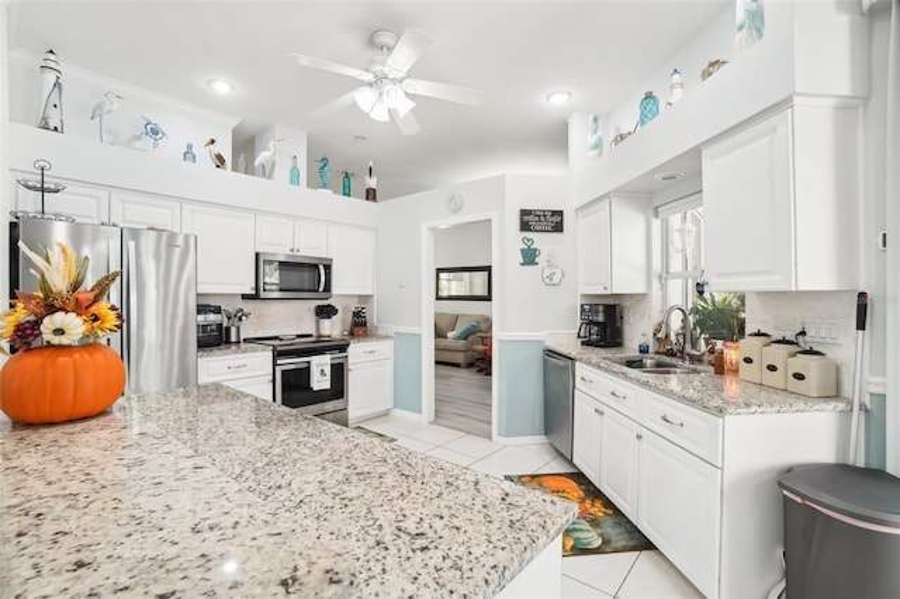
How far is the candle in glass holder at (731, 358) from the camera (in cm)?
232.2
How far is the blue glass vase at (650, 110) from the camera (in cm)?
281.6
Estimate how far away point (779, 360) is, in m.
1.97
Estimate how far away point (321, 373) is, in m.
3.90
